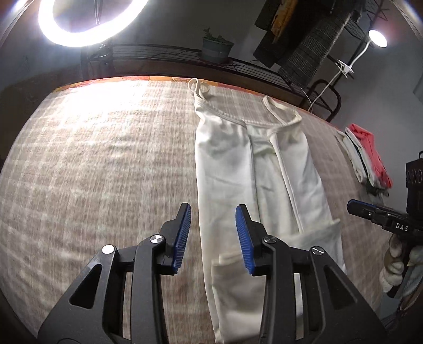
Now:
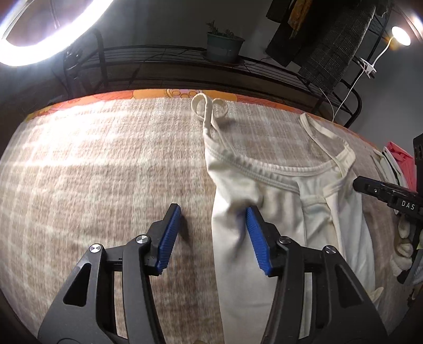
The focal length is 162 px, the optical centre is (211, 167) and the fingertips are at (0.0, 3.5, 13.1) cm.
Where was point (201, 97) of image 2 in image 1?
[194, 81]
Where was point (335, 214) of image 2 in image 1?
[277, 150]
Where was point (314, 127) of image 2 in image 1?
[273, 105]
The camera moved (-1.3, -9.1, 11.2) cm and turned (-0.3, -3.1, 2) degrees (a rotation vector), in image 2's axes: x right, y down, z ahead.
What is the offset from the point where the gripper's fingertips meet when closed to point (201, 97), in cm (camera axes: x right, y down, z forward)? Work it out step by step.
Match in image 1: (194, 81)
Lens distortion: too large to triangulate
Depth ≈ 20.6 cm
Right of the camera ≈ -1.4 cm
Down from the camera ≈ -9.4 cm
From the fingertips = (right, down, depth) − fingertips = (-1.4, -9.4, 20.6) − (0.0, 3.5, 13.1) = (-1.4, -12.9, 7.5) cm
Between the fingers? no
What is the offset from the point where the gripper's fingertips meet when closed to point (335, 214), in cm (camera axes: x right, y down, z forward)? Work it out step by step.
Match in image 1: (277, 150)
Lens distortion: too large to triangulate
Depth ≈ 14.3 cm
Right of the camera ≈ 14.6 cm
Down from the camera ≈ 5.5 cm
From the fingertips = (right, down, depth) − fingertips = (14.6, 5.5, 14.3) − (0.0, 3.5, 13.1) = (14.6, 2.0, 1.2) cm
Between the fingers? no
